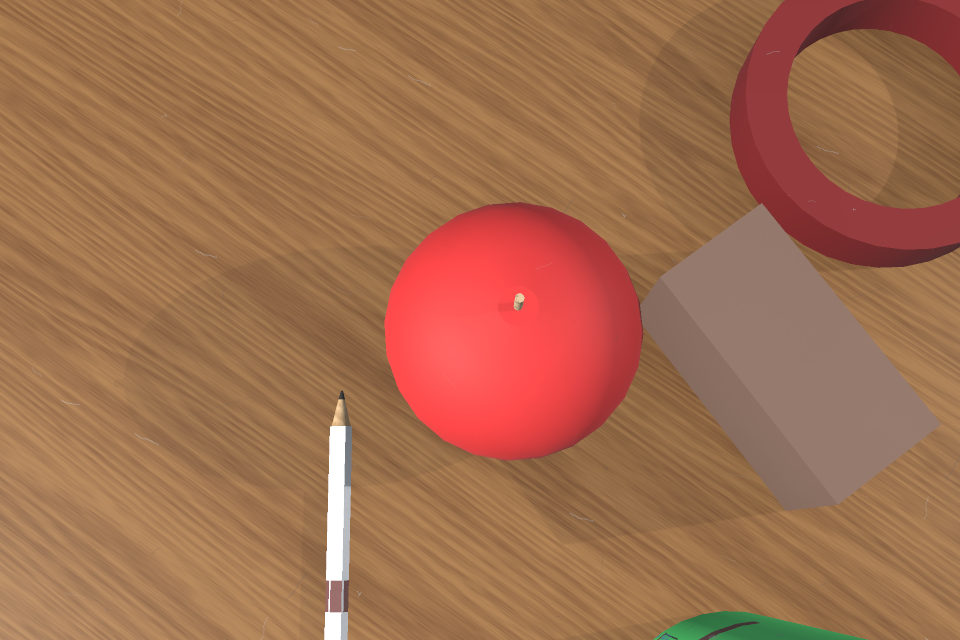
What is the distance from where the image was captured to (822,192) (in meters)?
0.368

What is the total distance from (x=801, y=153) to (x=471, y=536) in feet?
0.552

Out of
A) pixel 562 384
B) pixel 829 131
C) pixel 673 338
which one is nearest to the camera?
pixel 562 384

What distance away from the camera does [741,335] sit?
32.8 cm

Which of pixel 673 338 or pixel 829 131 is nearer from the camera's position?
pixel 673 338

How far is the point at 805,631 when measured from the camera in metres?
0.270

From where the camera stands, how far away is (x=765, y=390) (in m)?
0.325

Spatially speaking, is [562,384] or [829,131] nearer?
[562,384]

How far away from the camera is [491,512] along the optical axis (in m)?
0.370

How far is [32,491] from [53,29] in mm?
166

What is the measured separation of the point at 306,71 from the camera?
401mm

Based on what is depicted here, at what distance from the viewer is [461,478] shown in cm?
37.2

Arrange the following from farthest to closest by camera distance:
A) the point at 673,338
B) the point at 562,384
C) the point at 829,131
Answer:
1. the point at 829,131
2. the point at 673,338
3. the point at 562,384

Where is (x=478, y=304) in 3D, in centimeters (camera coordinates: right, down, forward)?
(0.0, -0.4, 31.1)

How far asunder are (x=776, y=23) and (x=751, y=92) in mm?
27

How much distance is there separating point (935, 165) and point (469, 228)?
18.2 centimetres

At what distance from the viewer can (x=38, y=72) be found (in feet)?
1.313

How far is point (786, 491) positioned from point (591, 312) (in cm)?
9.7

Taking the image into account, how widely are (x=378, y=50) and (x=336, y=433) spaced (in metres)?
0.140

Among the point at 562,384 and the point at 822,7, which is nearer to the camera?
the point at 562,384

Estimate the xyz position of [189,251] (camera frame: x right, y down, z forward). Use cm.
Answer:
(-10.1, -2.4, 38.7)

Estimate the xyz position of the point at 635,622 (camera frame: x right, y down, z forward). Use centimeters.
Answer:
(5.1, 9.9, 36.3)

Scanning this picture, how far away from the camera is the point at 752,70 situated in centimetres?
37.7
